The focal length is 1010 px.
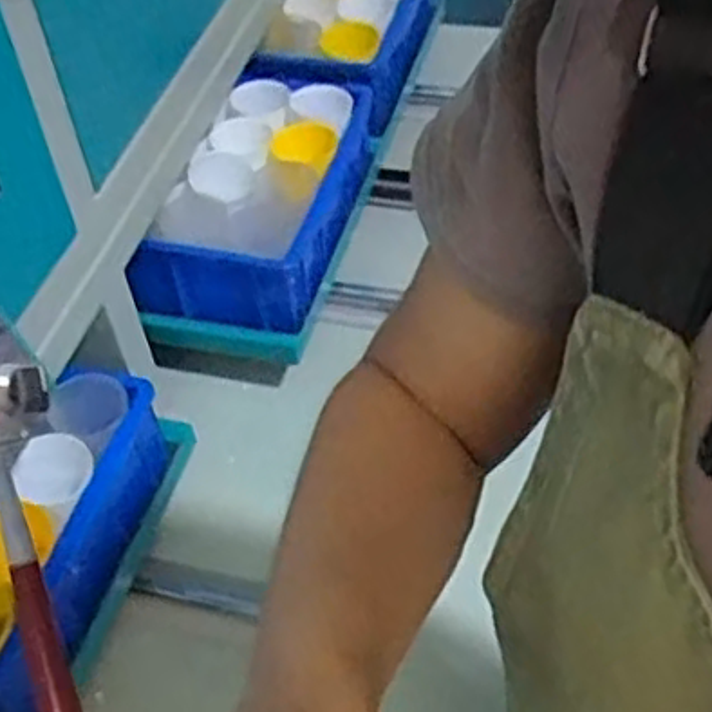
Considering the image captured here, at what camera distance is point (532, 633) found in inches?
12.91

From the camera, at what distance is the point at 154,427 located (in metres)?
0.817

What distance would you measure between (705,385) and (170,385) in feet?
2.494

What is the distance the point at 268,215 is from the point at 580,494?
2.190 ft

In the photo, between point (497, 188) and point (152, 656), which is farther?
point (152, 656)

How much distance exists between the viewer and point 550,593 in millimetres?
308

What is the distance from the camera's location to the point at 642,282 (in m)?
0.256

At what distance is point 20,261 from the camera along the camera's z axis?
71.6cm

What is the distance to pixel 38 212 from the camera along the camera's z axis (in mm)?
719

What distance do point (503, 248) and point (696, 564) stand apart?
0.377ft

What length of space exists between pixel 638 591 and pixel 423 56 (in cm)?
101.1

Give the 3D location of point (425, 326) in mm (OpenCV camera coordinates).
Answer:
(27, -11, 392)

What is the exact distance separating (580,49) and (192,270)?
0.683m

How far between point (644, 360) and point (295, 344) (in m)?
0.678

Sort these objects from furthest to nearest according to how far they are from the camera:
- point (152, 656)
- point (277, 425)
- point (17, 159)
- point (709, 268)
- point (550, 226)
point (277, 425) > point (152, 656) > point (17, 159) > point (550, 226) > point (709, 268)

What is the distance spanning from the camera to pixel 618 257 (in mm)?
260

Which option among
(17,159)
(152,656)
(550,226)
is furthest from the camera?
(152,656)

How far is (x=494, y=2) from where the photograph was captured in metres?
1.514

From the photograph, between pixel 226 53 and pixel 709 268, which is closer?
pixel 709 268

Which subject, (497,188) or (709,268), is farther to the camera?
(497,188)

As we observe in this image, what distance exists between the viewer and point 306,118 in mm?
995

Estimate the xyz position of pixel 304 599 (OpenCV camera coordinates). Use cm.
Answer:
(-1.6, 7.5, 31.0)

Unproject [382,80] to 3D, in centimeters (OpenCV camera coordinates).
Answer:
(2.6, -28.0, 105.1)
